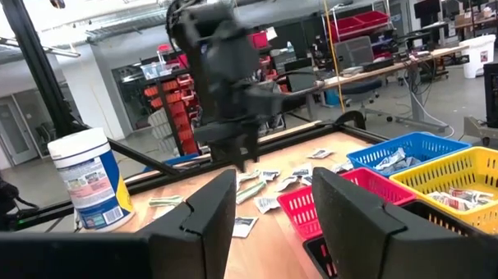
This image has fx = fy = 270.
If the gripper stays put, must the slotted yellow plastic tray at column 473, row 169 move to the right to align with it? Reply YES or NO. -> NO
hey, in this photo is the narrow white packet at column 243, row 222 on the left or right side of the slotted yellow plastic tray at column 473, row 169? -> left
Hey, if I nudge the gripper 0.4 meters forward, are the fingertips going to end up short of the narrow white packet at column 243, row 222? Reply YES or NO. -> NO
